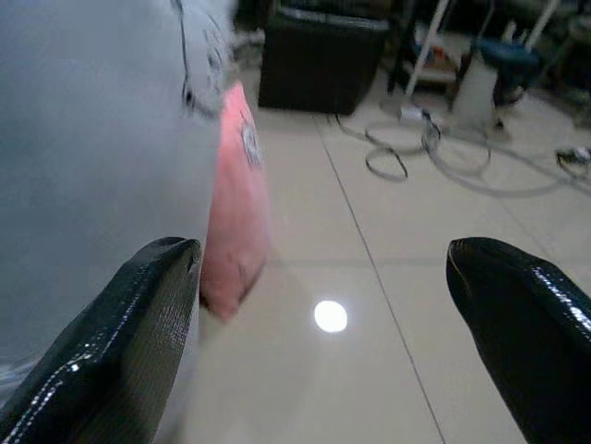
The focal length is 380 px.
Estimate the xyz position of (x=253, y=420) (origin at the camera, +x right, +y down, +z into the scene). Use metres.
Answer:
(-0.064, 0.319, 0.599)

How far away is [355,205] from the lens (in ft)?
3.468

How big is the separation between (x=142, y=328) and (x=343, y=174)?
44.19 inches

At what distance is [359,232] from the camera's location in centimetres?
97.7

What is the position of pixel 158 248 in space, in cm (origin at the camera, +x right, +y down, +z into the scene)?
(-3.1, 0.7, 8.7)

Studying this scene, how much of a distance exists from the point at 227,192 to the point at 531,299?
529 mm

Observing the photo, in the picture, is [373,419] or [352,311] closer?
[373,419]

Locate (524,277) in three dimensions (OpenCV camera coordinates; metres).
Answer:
(0.044, 0.011, 0.073)

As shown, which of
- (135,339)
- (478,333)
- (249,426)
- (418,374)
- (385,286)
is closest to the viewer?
(135,339)

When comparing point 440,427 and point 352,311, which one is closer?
point 440,427

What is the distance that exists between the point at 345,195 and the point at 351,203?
0.105 ft

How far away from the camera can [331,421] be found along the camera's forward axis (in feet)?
2.036

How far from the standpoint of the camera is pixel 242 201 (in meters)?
0.615

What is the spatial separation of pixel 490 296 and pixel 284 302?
0.722m

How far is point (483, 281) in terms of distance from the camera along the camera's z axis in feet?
0.283

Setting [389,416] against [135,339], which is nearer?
[135,339]

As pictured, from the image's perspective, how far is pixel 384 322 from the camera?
0.791m

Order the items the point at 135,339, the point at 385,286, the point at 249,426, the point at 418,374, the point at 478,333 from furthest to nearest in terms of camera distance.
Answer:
the point at 385,286 > the point at 418,374 > the point at 249,426 > the point at 478,333 > the point at 135,339

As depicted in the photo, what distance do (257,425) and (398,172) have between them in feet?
2.903

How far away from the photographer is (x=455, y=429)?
651mm

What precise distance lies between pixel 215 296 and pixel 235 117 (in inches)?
12.47

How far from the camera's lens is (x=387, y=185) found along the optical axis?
1.159m

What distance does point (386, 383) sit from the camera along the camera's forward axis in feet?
2.269
